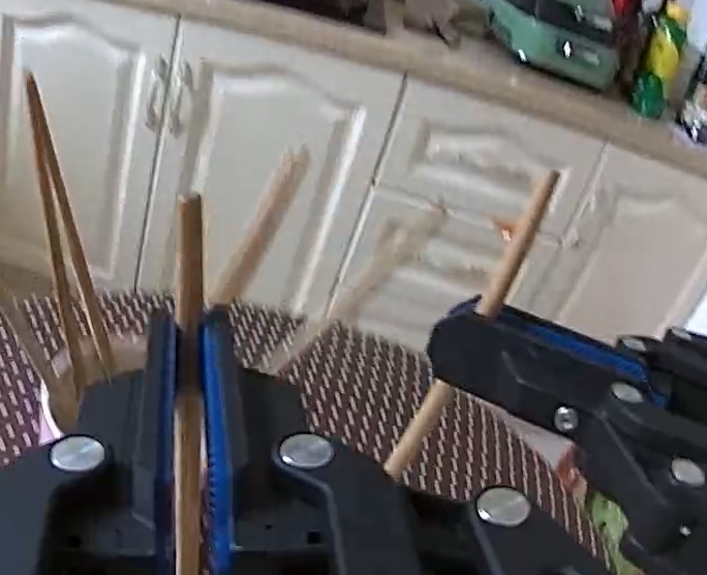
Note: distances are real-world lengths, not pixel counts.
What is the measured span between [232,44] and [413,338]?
71.3 centimetres

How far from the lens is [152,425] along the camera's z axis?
0.086 metres

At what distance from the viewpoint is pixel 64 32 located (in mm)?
1002

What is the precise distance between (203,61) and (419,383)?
770mm

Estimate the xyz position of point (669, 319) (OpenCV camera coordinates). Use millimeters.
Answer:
(734, 102, 1339)

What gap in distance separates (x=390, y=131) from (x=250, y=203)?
0.301 m

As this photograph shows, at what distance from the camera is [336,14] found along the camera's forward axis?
3.581 feet

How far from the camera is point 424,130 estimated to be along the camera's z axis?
1.098m

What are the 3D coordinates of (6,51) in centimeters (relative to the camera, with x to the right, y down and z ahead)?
(-65.4, -44.5, 102.0)

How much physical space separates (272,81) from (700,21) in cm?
121.2

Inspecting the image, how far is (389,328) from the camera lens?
4.439ft

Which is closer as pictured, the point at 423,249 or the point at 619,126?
the point at 619,126

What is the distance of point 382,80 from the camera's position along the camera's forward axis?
104.4cm

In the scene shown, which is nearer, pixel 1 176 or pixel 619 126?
pixel 619 126

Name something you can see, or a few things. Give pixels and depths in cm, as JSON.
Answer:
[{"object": "wooden chopstick", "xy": [189, 303], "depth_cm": 13.0}]

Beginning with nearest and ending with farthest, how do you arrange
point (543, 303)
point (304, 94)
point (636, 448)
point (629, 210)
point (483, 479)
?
1. point (636, 448)
2. point (483, 479)
3. point (304, 94)
4. point (629, 210)
5. point (543, 303)

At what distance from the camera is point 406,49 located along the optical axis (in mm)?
1031

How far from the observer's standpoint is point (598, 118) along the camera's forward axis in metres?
1.076
